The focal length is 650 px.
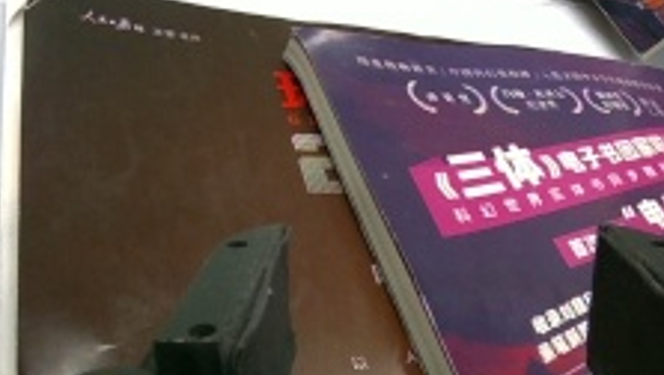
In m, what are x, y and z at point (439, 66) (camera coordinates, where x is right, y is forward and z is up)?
(0.037, 0.218, 0.040)

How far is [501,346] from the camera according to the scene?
0.477 feet

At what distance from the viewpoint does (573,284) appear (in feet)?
0.551

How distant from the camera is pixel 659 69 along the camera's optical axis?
28.3 centimetres

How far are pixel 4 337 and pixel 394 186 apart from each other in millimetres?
94

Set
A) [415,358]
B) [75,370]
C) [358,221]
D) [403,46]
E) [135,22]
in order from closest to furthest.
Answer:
[75,370]
[415,358]
[358,221]
[135,22]
[403,46]

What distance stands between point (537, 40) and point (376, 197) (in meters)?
0.155

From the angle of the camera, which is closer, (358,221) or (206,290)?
(206,290)

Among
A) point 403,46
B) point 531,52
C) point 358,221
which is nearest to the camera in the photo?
point 358,221

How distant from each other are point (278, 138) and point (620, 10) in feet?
0.659

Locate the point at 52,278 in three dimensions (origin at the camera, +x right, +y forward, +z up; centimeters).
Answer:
(-5.5, 13.3, -1.8)

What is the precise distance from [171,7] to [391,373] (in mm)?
132

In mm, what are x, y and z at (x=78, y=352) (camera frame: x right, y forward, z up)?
(-47, 125, -31)

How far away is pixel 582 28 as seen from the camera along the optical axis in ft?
0.992

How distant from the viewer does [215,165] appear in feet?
0.551

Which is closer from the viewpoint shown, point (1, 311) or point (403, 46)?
point (1, 311)

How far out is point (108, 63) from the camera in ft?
0.591

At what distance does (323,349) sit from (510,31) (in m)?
0.188

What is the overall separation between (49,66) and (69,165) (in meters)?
0.033

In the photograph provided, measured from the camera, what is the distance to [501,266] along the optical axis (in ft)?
0.537

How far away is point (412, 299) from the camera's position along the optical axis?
149mm

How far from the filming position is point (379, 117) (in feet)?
0.614

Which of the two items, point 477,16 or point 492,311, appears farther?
point 477,16
